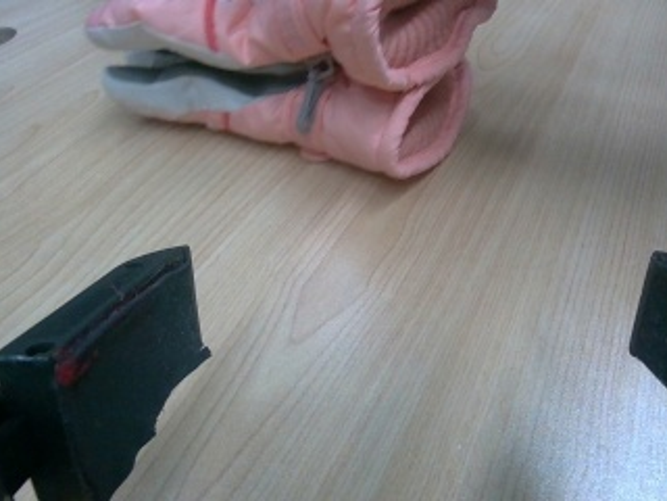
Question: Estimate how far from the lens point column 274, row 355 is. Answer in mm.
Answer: 156 mm.

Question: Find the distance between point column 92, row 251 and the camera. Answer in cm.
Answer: 20.4 cm.

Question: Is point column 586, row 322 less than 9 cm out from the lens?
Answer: No.

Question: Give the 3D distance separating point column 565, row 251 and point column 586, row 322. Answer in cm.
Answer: 3.2 cm.

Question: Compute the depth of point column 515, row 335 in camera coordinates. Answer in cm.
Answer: 14.8 cm.

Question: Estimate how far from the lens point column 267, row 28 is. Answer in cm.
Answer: 19.7 cm.

